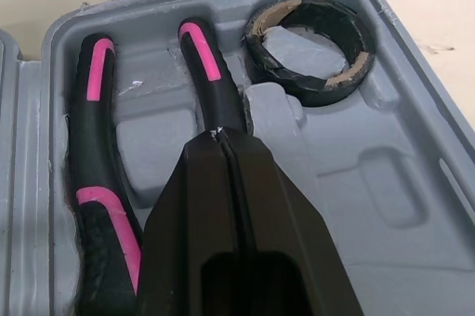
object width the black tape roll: 4 cm
